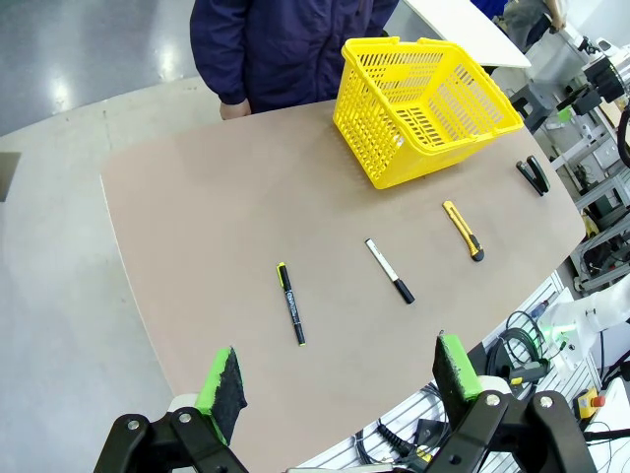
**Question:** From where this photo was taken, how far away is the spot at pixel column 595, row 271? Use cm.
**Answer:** Roughly 199.5 centimetres from the viewpoint.

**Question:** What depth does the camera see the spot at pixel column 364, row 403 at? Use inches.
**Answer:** About 20.5 inches from the camera.

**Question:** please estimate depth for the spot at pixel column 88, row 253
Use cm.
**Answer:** 128.4 centimetres or so.

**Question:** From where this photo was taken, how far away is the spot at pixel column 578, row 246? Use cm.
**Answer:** Roughly 204.1 centimetres from the viewpoint.

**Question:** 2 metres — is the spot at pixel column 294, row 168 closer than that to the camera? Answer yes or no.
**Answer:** Yes

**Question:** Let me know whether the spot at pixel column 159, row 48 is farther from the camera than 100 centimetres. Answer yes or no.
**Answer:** Yes

